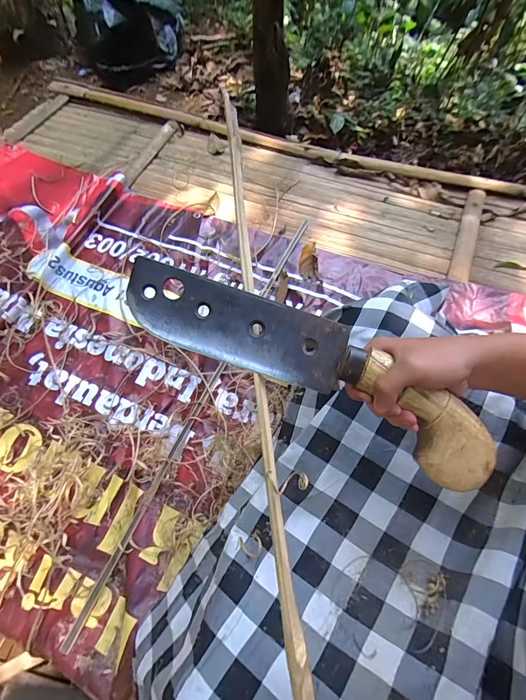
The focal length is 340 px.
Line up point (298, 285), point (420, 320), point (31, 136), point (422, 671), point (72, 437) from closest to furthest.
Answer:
point (422, 671), point (420, 320), point (72, 437), point (298, 285), point (31, 136)

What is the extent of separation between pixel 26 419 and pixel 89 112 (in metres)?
1.049

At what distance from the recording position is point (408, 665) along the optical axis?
0.285m

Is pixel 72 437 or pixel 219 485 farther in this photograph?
pixel 72 437

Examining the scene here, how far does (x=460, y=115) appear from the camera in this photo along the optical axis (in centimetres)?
162.1

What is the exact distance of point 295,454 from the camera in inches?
15.98

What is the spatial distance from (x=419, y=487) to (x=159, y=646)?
1.143 ft

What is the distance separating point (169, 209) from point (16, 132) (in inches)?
25.46

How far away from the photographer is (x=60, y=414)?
24.70 inches

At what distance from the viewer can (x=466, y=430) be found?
0.311 metres

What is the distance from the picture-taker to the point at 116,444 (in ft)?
1.953

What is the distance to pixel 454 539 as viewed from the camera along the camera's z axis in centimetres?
35.8

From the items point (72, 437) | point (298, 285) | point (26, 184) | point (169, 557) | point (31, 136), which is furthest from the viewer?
point (31, 136)

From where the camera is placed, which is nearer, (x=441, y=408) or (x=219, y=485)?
(x=441, y=408)

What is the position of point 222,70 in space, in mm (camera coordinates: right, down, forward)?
(-242, -1693, 2070)

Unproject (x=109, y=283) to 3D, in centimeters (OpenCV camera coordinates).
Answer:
(-34.3, -14.8, 76.3)

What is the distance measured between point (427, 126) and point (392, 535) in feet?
6.576

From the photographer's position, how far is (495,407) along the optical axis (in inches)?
15.48

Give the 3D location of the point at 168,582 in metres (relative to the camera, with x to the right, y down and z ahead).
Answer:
(-0.143, 0.351, 0.514)

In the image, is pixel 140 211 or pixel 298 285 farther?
pixel 140 211

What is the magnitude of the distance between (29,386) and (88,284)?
0.815 feet

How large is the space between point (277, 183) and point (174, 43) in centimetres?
209.5

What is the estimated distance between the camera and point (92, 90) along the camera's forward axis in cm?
114.2
